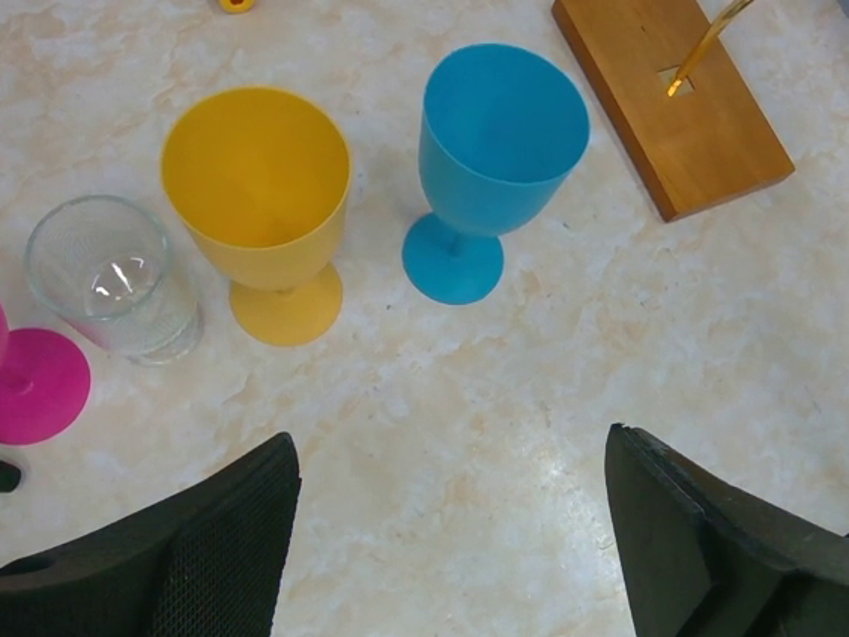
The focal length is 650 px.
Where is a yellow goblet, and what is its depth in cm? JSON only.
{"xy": [256, 161], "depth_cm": 33.6}
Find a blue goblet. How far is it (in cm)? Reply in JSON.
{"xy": [504, 138], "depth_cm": 38.4}
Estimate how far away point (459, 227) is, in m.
0.368
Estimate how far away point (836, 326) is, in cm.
51.4
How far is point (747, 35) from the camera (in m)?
0.581
